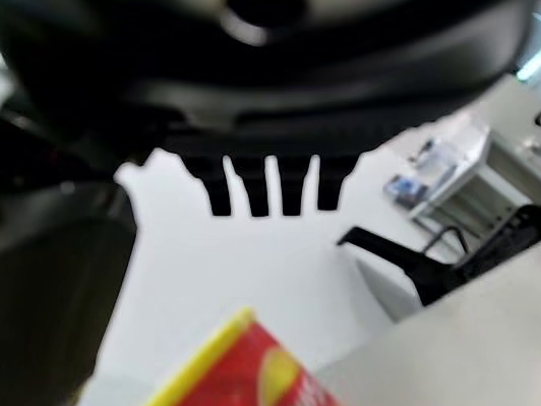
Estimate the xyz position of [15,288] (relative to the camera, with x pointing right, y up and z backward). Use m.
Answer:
(-0.043, -0.014, -0.052)

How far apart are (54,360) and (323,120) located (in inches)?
2.89

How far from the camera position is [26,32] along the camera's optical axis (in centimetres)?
5.0

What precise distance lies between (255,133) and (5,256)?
0.160 feet

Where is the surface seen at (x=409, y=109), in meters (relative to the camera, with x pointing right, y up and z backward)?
(0.028, 0.019, -0.062)

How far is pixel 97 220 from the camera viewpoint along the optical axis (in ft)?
0.192

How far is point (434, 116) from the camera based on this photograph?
0.209 ft

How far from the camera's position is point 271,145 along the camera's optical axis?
7.2cm

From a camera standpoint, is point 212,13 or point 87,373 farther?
point 87,373

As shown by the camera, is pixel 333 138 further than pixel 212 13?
Yes

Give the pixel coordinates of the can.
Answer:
[255,398]

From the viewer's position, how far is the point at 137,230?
7.0 centimetres

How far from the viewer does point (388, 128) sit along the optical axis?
6.7 cm

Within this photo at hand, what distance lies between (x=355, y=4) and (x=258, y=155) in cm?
3.8

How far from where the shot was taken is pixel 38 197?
0.183 feet

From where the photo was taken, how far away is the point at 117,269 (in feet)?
0.221
